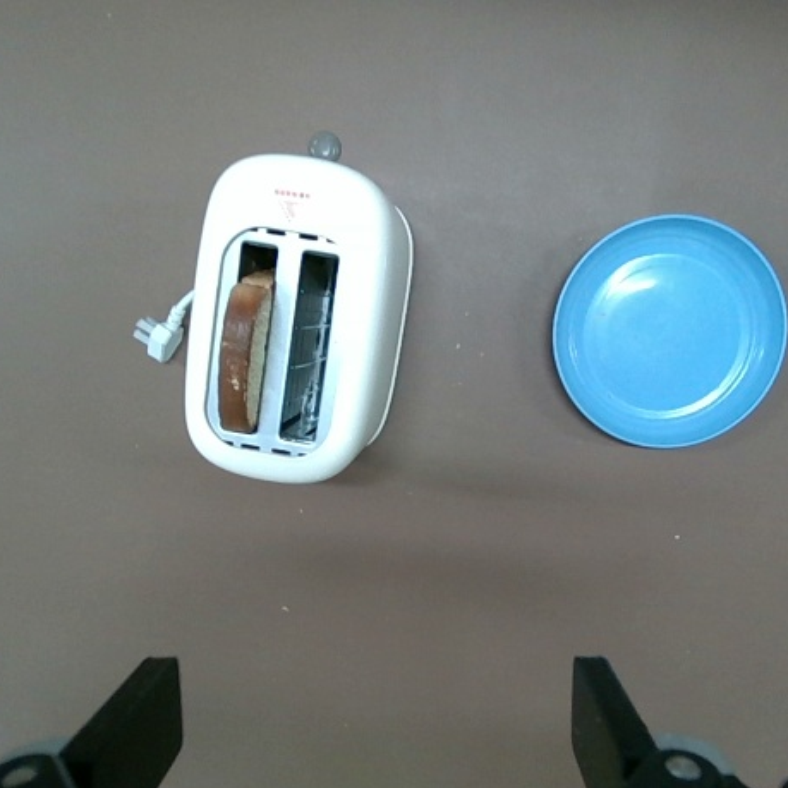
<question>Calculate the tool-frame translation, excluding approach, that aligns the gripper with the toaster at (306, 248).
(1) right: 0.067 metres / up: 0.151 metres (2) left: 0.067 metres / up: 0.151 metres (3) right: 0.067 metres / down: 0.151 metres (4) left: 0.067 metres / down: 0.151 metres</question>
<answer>2</answer>
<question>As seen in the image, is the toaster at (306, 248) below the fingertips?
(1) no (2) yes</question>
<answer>1</answer>
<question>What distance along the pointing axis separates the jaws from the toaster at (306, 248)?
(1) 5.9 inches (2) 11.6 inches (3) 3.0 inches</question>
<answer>2</answer>
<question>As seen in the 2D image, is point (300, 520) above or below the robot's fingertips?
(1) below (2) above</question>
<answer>2</answer>
